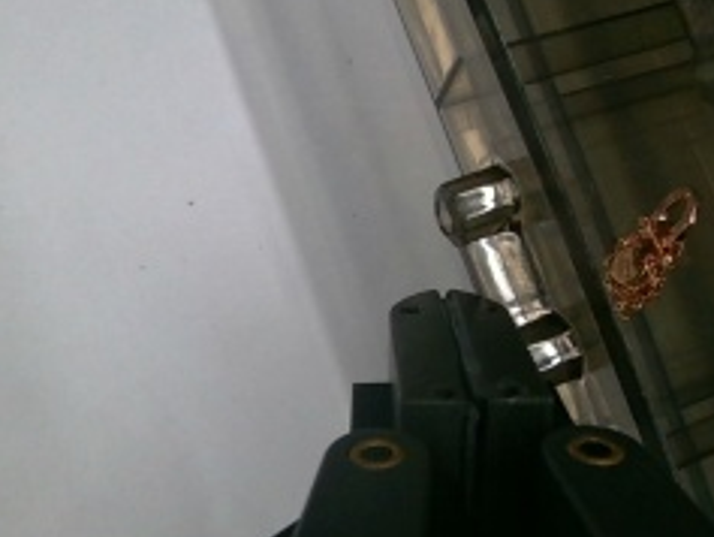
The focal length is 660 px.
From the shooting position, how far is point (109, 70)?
0.519 feet

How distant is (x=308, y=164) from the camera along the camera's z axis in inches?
6.22

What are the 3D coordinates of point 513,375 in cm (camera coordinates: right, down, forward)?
(1.9, 1.3, 8.0)

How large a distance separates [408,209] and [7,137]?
93mm

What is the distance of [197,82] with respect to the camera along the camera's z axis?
160 millimetres

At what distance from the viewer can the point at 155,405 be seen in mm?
143

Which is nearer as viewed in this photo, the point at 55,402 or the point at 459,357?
the point at 459,357

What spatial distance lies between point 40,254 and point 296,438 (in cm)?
7.0

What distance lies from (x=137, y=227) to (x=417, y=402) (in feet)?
0.321

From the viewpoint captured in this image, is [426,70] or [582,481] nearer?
[582,481]

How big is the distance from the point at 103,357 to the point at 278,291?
40 millimetres

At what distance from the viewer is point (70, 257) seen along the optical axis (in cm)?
14.8

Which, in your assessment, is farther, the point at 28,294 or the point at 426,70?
the point at 426,70

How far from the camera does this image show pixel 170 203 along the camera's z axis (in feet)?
0.502

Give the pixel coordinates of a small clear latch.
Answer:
(501, 270)

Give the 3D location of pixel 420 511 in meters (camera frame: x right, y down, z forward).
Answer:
(0.006, 0.023, 0.060)

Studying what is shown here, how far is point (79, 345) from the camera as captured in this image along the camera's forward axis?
14.5cm

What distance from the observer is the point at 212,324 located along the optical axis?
14.8 cm
